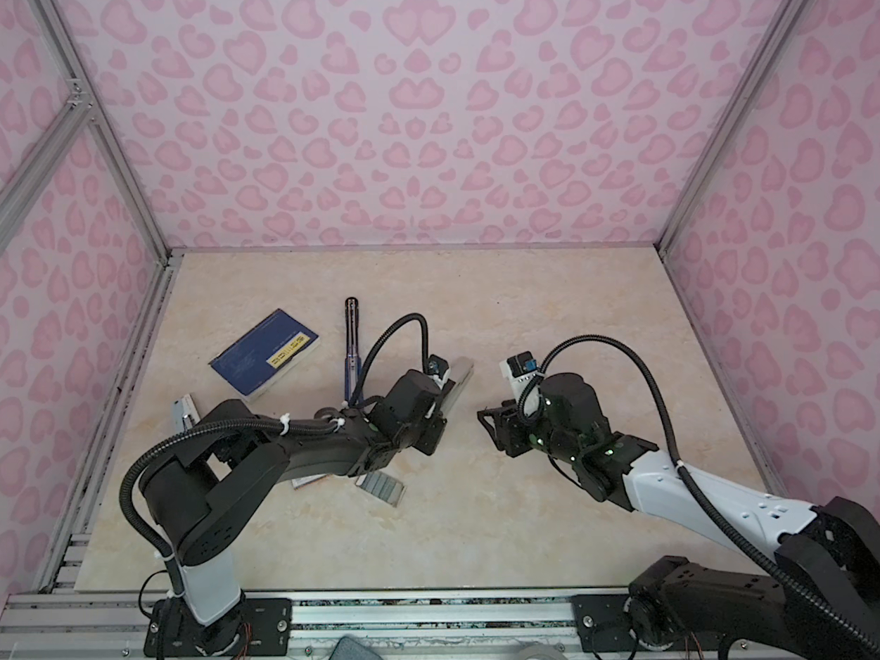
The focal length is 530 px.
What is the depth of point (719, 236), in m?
1.093
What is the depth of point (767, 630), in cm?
51.0
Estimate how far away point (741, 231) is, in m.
1.028
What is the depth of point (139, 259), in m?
1.182
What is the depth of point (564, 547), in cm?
82.4
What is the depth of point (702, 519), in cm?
53.1
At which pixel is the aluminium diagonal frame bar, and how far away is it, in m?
(70, 122), 0.876 m
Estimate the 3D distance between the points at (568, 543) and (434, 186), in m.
0.721
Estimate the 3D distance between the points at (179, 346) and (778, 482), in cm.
114.2
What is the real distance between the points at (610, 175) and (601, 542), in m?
0.721
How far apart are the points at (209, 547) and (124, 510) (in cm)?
8.1
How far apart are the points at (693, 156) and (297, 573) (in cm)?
108.9
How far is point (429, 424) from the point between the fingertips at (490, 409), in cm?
12.2
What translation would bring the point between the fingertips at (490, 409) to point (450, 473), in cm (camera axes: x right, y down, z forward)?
-6.6, 11.1, 1.2
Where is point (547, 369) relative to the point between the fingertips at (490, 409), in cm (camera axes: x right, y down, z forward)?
6.0, -8.4, -11.5
